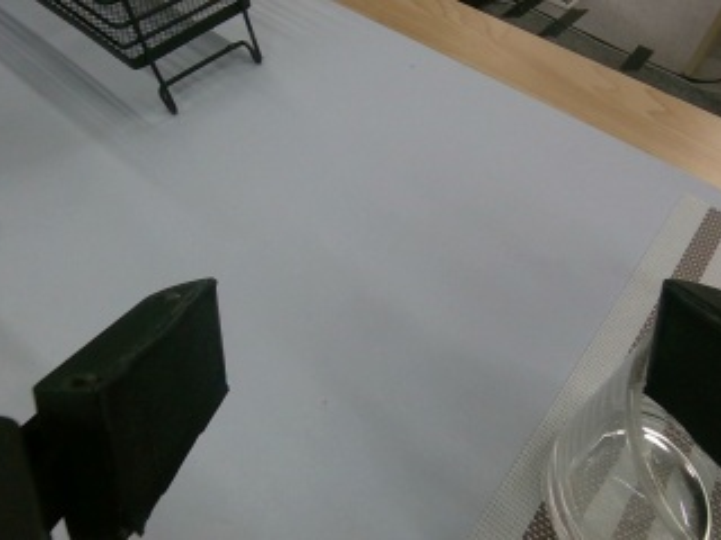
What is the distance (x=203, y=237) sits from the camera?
0.780ft

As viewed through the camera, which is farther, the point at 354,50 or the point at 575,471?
the point at 354,50

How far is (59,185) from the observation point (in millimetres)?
260

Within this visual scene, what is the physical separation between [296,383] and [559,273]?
126 mm

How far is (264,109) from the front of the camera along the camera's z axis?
0.932ft

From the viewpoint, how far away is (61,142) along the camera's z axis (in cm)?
27.7

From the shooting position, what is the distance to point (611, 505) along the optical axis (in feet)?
0.543

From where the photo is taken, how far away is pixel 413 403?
0.625ft

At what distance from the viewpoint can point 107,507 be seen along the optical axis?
0.216ft

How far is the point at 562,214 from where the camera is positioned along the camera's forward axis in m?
0.235

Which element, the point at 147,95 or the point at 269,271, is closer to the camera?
the point at 269,271

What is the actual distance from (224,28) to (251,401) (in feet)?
0.815

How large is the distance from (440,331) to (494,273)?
0.128 ft

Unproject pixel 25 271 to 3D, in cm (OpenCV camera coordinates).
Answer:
(-15.1, 0.1, 23.2)

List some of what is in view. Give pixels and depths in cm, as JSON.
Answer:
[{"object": "bowl", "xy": [618, 473], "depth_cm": 17.1}]

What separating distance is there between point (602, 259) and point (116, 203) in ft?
0.779

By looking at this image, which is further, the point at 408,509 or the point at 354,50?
the point at 354,50

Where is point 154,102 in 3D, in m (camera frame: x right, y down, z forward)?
(-0.119, -0.097, 0.292)
